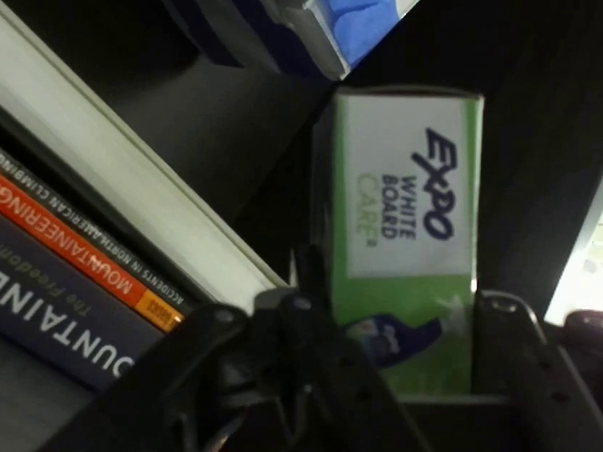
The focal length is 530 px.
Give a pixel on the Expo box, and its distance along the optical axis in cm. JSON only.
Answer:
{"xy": [412, 188], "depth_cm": 13.2}

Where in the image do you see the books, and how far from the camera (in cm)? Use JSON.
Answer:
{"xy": [27, 212], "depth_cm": 19.6}

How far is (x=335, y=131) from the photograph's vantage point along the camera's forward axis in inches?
5.19

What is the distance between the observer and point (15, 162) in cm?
19.6

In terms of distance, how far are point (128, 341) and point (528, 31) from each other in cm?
49.3

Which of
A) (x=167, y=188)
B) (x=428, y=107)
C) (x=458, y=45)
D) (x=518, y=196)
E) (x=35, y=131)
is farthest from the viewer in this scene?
(x=458, y=45)

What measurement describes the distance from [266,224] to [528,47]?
312 millimetres

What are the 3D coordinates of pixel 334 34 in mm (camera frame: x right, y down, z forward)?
(21, -122, 338)

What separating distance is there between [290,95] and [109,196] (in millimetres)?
456

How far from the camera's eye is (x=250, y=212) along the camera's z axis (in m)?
0.599

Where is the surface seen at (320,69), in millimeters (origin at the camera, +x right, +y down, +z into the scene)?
(13, -108, 365)

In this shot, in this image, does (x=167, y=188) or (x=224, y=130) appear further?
(x=224, y=130)

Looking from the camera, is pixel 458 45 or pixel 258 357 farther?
pixel 458 45

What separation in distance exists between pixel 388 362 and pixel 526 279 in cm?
28.5

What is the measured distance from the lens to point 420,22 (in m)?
0.631

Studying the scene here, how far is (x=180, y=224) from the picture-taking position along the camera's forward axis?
242 millimetres

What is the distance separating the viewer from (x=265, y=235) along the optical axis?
56.3 centimetres

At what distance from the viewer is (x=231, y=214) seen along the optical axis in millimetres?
605

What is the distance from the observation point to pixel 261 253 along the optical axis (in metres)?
0.549
